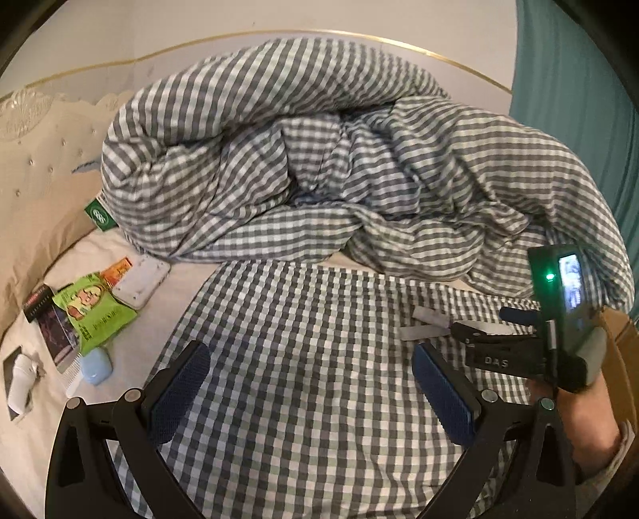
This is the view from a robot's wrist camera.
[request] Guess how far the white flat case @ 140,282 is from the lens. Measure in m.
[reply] Roughly 0.325 m.
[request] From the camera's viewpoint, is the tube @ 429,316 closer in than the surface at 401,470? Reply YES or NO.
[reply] NO.
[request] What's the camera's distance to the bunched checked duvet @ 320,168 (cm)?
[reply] Roughly 36.5 cm.
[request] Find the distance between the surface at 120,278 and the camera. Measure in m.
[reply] Roughly 0.317 m.
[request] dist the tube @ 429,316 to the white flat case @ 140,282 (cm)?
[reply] Roughly 44.6 cm.
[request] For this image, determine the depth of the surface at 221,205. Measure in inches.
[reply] Roughly 13.4 in.
